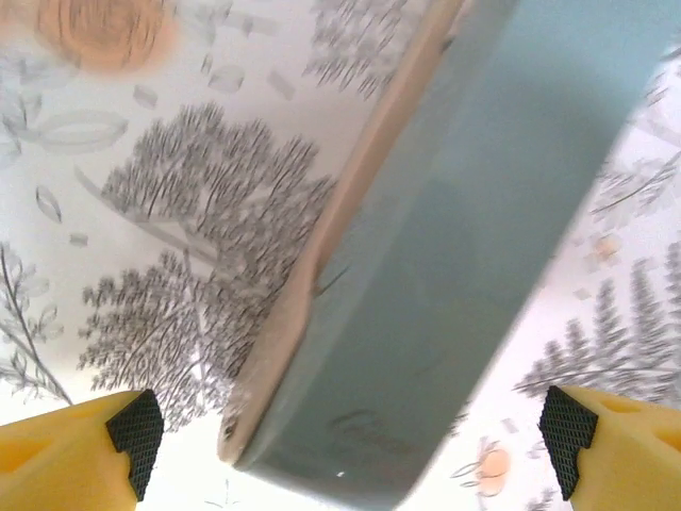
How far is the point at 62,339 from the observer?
10.7 cm

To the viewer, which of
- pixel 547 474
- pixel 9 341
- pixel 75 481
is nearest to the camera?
pixel 75 481

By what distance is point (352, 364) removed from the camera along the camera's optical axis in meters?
0.077

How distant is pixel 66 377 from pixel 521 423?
0.145 meters

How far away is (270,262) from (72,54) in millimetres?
74

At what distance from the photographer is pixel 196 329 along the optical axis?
11.6 cm

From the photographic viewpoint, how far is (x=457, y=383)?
3.17 inches

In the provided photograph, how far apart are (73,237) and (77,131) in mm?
28

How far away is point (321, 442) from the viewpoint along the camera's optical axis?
7.6cm

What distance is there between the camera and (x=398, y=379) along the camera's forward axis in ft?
0.257

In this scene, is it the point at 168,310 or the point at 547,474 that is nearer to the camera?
the point at 168,310

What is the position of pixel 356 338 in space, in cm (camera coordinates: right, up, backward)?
(0.2, -1.5, -7.7)

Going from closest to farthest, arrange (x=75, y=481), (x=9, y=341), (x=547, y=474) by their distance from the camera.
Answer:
(x=75, y=481)
(x=9, y=341)
(x=547, y=474)

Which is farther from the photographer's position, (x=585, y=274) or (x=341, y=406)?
(x=585, y=274)

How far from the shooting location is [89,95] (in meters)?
0.107

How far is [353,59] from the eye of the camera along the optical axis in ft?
0.415

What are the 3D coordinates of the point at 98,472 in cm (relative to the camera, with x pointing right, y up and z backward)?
(-4.3, -3.8, -7.2)

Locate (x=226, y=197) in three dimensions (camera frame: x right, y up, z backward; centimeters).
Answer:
(-3.3, 1.7, -11.7)

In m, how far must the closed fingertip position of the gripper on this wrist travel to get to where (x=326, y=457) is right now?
0.018

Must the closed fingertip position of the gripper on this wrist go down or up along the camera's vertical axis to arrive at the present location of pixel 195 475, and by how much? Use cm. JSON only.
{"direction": "down", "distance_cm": 2.8}

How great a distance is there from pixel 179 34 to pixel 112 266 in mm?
66

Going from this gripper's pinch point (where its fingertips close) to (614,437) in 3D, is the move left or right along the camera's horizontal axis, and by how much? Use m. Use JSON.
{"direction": "right", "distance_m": 0.044}

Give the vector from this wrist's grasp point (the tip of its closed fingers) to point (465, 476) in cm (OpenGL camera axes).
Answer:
(4.0, -4.1, -4.7)

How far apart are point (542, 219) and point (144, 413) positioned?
0.092m

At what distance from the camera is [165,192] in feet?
0.370

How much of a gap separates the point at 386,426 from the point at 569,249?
0.360 ft

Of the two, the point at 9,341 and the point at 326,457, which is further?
the point at 9,341
